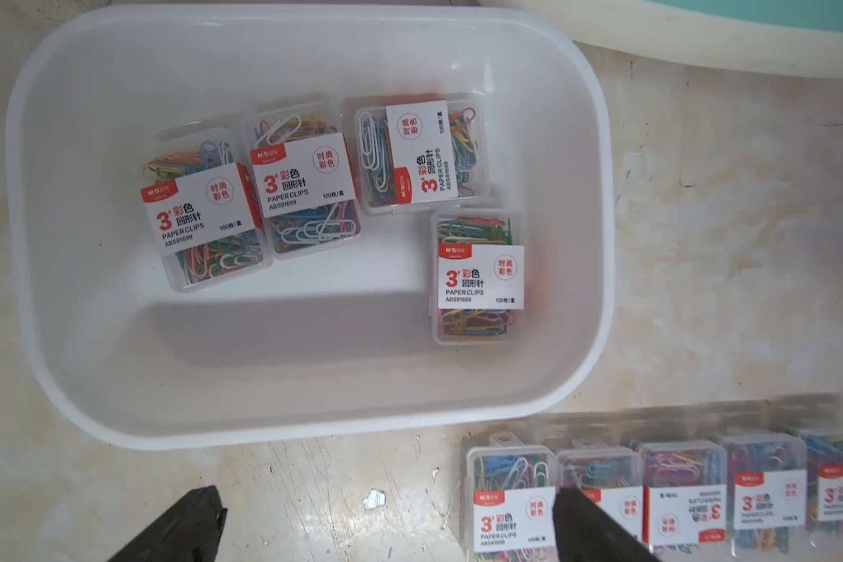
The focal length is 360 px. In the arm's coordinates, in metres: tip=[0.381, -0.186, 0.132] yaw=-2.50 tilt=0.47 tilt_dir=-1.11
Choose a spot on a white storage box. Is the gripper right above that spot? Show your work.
White storage box: at (28, 233)
Spot straight below the gripper: (367, 436)
Offset right in the image ≈ -0.129 m
Offset up in the image ≈ 0.079 m
Image right, in the arm's axes = (cos(yaw), sin(yaw)) = (cos(-2.50), sin(-2.50)) = (-0.801, -0.598)
Image up, in the arm's axes = (-sin(yaw), cos(yaw)) = (0.598, -0.801)
Move = offset right × image right + offset up × image up = -0.129 × (-0.801, -0.598) + 0.079 × (0.598, -0.801) = (0.151, 0.014) m
New position = tip + move = (0.381, -0.186) + (0.151, 0.014) = (0.532, -0.172) m
Distance to move = √(0.151² + 0.014²) = 0.152 m
Lined up (within 0.02 m)? 0.152 ≥ 0.02, so no
